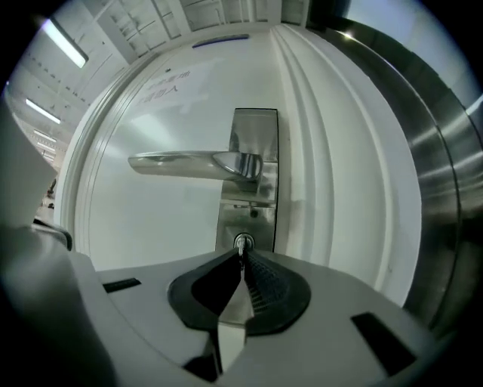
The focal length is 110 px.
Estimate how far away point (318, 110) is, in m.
0.113
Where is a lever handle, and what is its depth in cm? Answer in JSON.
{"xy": [219, 165], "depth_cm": 7.6}
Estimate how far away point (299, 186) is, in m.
0.114
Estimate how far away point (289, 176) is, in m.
0.135
